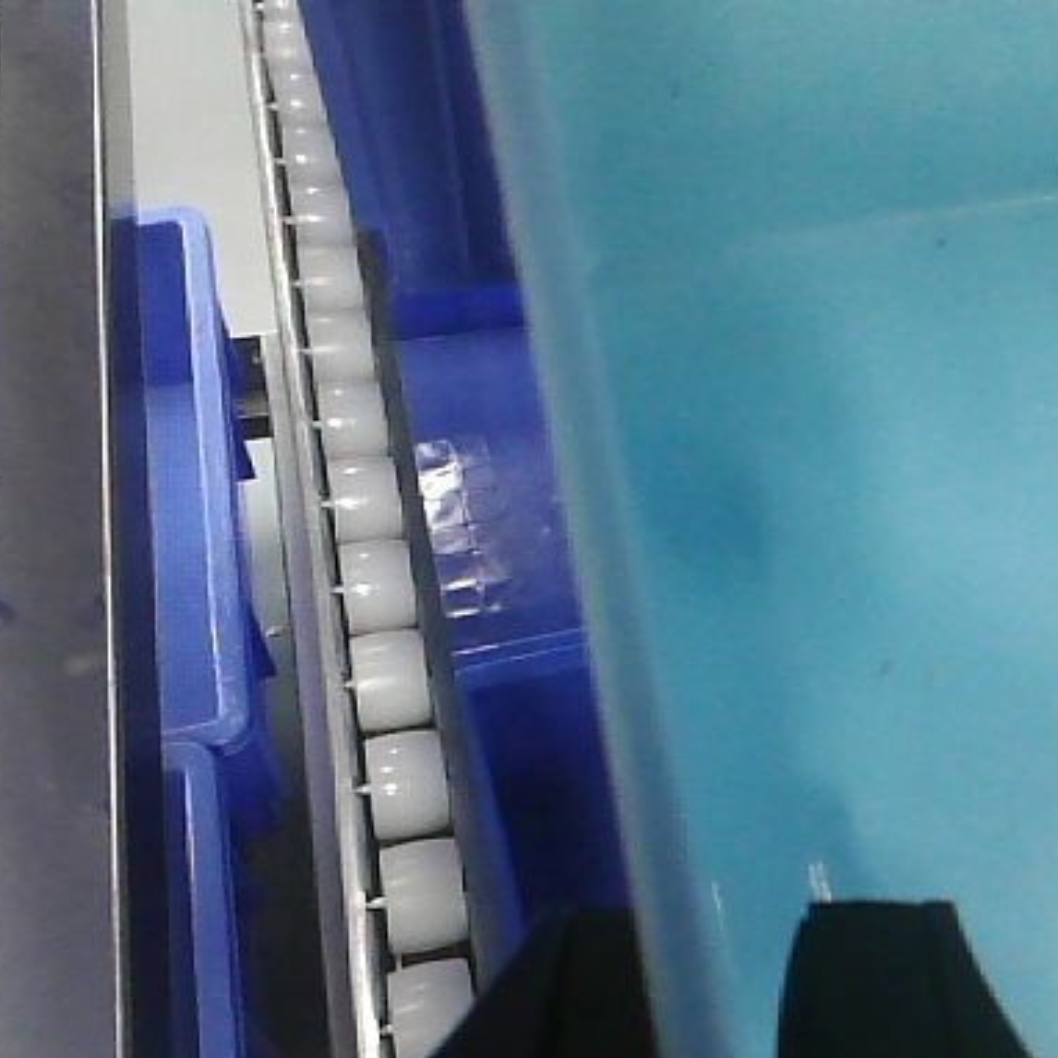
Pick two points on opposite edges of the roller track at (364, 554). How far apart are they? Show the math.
Real span ≈ 3.9 cm
Edges: (308, 560), (427, 549)
Span in pixels = √((427 − 308)² + (560 − 549)²) = 120 px
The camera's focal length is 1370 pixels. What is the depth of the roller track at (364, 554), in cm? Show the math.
Distance from the camera = focal length × real span ÷ span in pixels = 1370 × 3.9 ÷ 120 = 44.5 cm
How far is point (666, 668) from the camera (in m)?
0.219
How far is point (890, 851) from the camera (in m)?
0.209
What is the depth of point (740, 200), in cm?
22.2
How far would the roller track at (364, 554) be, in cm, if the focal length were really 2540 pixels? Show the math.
Distance from the camera = focal length × real span ÷ span in pixels = 2540 × 3.9 ÷ 120 = 82.5 cm
